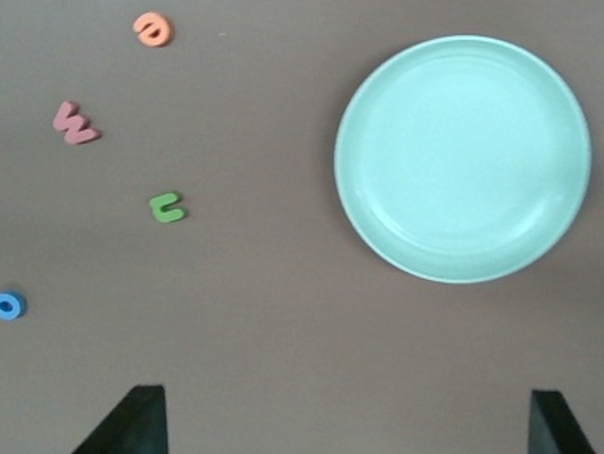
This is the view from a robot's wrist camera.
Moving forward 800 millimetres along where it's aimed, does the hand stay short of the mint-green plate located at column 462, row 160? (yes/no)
no
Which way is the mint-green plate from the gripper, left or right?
right
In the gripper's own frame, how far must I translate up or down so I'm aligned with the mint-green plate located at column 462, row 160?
up by 34 millimetres
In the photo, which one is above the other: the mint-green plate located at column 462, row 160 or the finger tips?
the mint-green plate located at column 462, row 160
